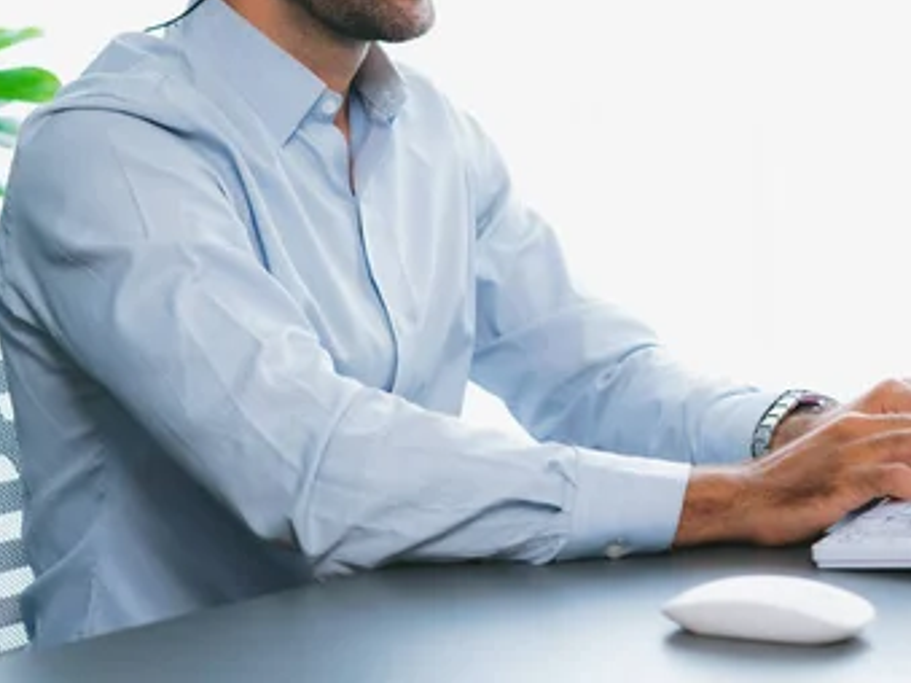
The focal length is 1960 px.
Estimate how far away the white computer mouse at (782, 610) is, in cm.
111.2
